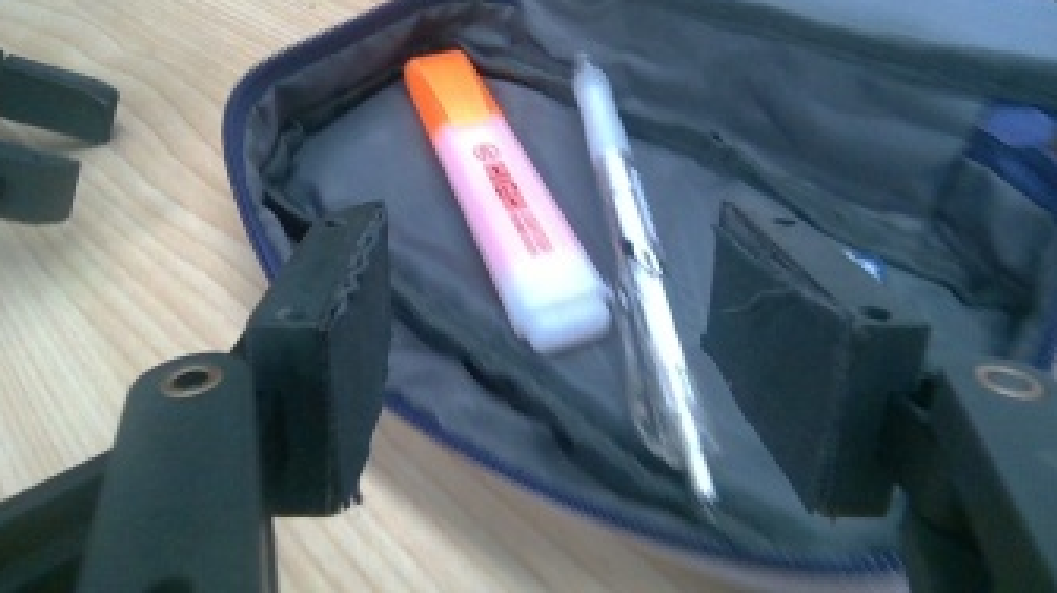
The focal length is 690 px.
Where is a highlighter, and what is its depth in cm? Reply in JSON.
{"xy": [537, 266], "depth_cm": 17.4}
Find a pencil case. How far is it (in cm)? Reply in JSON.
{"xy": [856, 86], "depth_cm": 18.3}
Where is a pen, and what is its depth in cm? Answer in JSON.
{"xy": [661, 392], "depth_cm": 15.7}
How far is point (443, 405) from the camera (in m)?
0.146
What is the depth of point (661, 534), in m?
0.114
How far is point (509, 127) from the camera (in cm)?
21.9
